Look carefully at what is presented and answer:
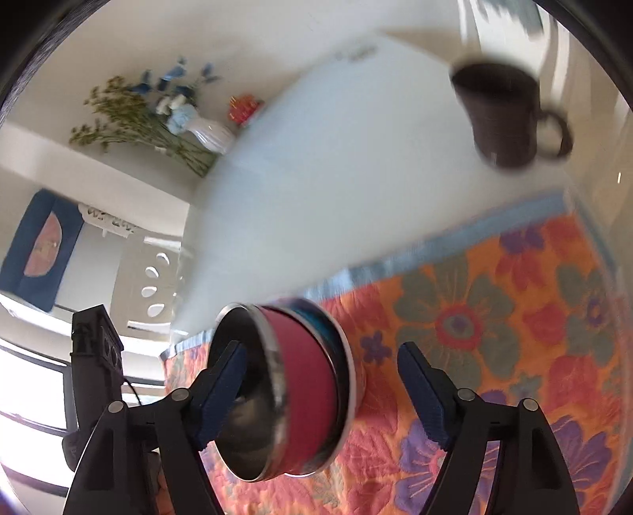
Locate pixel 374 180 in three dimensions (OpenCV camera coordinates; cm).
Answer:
(6.5, -11.3, 25.8)

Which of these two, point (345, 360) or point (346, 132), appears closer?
point (345, 360)

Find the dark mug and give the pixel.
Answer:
(503, 114)

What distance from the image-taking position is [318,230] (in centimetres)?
28.8

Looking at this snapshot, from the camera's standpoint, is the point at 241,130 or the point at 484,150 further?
the point at 241,130

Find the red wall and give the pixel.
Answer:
(307, 390)

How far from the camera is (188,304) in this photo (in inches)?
19.05

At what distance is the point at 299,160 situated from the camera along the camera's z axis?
367mm

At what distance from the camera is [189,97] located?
1.574 feet

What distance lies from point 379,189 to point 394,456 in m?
0.260

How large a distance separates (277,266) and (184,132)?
0.641 m

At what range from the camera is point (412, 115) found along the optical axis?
248 millimetres

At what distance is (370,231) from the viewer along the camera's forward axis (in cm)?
24.2

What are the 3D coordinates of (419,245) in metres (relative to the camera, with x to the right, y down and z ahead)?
(0.088, -0.030, 0.198)

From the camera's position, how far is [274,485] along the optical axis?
21.1 cm

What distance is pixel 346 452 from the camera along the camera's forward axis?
0.179 meters

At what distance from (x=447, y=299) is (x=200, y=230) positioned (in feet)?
1.889

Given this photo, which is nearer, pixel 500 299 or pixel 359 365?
pixel 500 299

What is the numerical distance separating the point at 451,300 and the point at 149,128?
864mm
